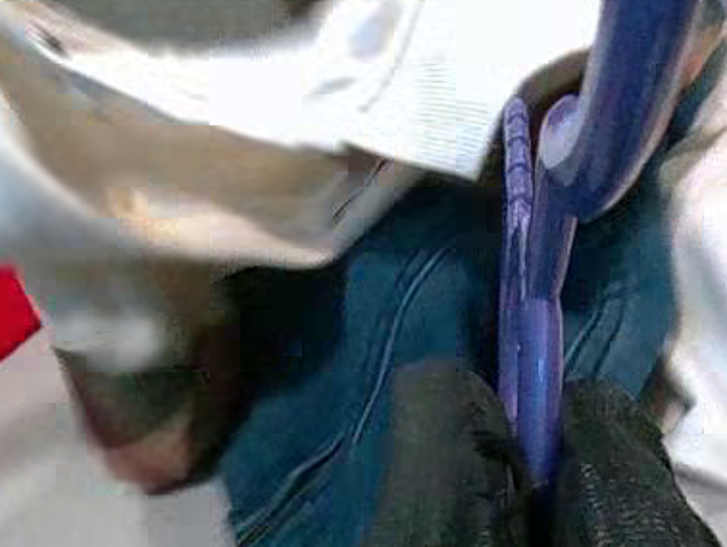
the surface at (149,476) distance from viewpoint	30.9 cm
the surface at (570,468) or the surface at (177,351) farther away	The surface at (177,351)
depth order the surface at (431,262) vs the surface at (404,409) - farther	The surface at (431,262)
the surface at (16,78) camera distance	22.3 cm
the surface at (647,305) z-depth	19.7 cm
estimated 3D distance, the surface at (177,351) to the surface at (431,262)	11.0 cm
